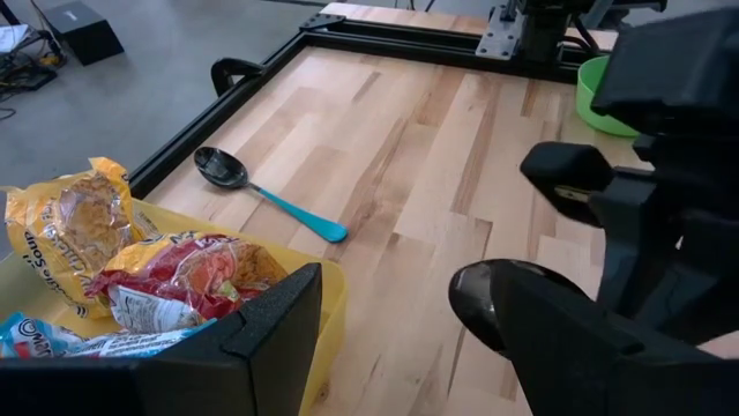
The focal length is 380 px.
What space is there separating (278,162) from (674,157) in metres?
0.369

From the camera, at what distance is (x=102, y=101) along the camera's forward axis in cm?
230.9

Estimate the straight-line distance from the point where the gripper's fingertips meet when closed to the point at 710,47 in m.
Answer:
0.121

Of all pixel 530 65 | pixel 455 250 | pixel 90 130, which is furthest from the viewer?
pixel 90 130

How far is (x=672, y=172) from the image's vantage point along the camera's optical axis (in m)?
0.161

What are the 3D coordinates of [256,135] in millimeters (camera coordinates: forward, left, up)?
(473, 147, 96)

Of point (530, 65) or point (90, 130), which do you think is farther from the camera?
point (90, 130)

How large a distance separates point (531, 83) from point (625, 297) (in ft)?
1.420

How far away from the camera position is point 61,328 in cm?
21.3

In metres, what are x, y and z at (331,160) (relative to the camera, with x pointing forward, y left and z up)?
(0.436, 0.048, 0.060)

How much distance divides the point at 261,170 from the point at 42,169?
2.170 m

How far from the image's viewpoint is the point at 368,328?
0.978 feet

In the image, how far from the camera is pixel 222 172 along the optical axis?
0.405m

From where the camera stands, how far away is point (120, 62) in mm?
2619

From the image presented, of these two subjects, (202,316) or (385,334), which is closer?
(202,316)

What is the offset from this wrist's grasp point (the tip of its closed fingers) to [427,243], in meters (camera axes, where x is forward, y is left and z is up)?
(0.241, -0.041, -0.010)

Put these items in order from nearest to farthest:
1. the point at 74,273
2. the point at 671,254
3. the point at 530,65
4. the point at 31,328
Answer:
the point at 671,254
the point at 31,328
the point at 74,273
the point at 530,65

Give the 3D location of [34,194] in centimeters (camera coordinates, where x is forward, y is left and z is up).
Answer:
(28.1, 25.8, 1.3)

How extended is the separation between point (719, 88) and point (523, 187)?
0.277 m

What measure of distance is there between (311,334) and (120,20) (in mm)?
4061

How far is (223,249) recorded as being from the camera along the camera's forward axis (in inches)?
8.77

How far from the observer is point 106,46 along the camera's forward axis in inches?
104.04

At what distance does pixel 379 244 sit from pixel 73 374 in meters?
0.319

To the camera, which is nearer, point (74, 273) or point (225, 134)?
point (74, 273)

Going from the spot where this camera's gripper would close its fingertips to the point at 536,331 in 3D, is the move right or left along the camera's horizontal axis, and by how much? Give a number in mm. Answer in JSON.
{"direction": "right", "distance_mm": 26}

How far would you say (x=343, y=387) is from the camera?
0.270 metres

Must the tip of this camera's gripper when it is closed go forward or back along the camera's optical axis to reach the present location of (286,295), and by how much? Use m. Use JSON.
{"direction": "back", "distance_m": 0.027}
